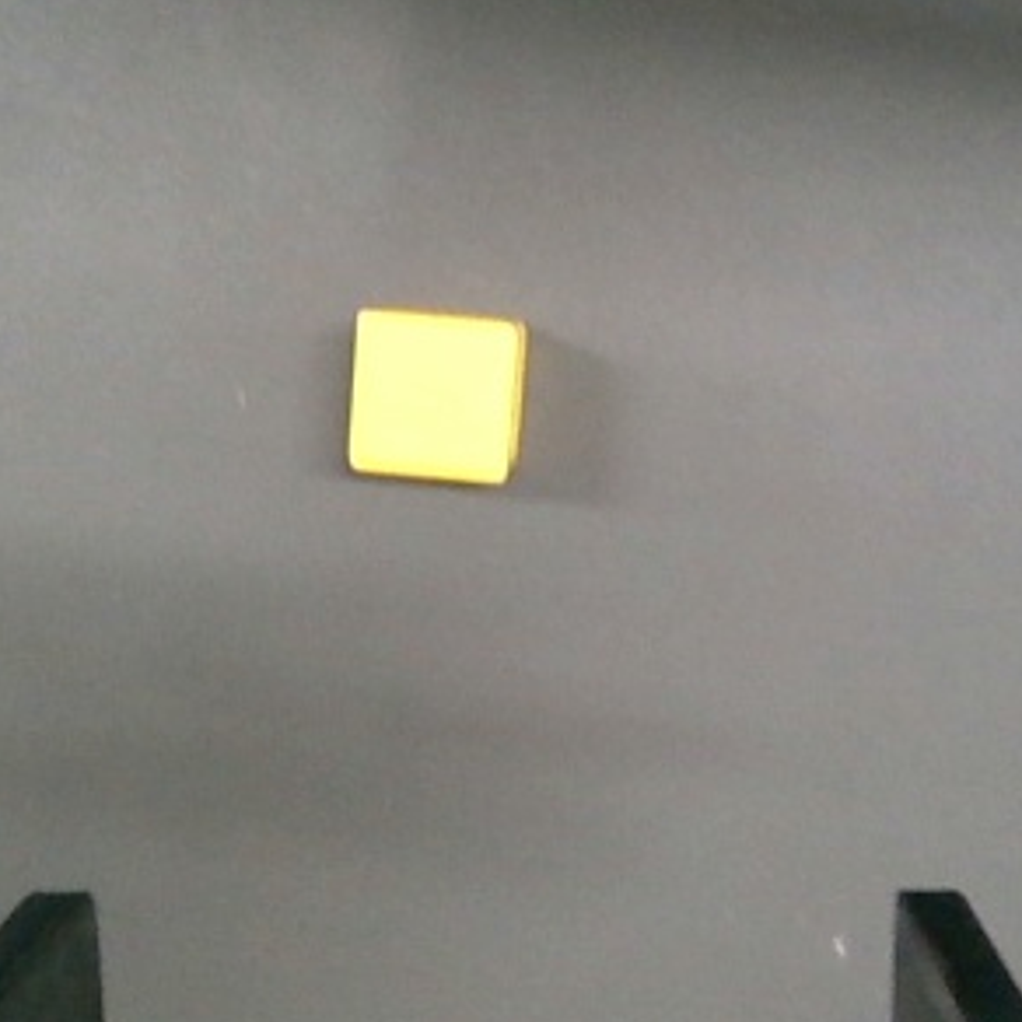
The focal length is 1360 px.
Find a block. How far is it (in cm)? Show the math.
Location: (435, 404)
Edges: (430, 481), (443, 314)
Size in the image = √((443 - 430)² + (481 - 314)²) = 168 px
Physical size ≈ 5.3 cm
Depth = focal length · physical size / size in the image = 1360 · 5.3 / 168 = 42.9 cm
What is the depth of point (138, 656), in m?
0.489
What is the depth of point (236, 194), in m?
0.469
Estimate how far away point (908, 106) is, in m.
0.458
